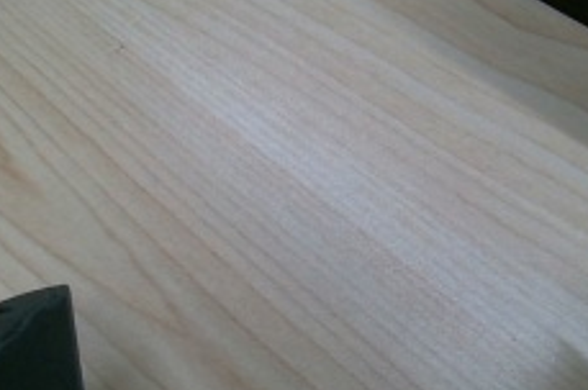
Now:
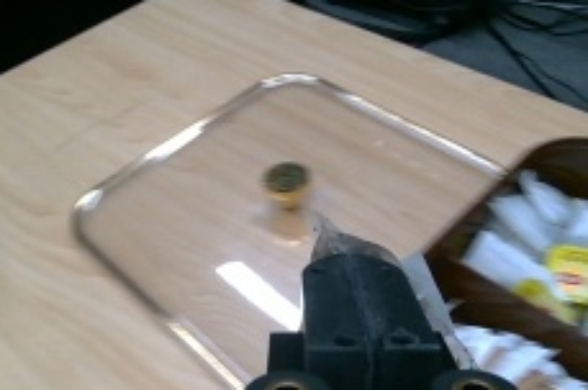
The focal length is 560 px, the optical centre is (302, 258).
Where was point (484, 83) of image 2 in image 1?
out of view
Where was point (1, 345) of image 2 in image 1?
out of view
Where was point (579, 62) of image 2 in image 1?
out of view
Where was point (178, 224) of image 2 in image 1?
out of view
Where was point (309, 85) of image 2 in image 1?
out of view
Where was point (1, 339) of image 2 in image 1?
out of view
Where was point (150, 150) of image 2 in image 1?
out of view
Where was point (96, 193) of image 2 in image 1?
out of view
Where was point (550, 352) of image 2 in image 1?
out of view
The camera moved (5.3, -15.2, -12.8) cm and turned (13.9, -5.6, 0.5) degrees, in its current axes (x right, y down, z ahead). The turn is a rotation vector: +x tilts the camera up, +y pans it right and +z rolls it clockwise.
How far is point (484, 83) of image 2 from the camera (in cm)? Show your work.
Match in image 1: out of view, so can't triangulate
Estimated depth ≈ 48.5 cm
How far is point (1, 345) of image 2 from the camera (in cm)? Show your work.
Match in image 1: out of view, so can't triangulate
Estimated depth ≈ 34.9 cm
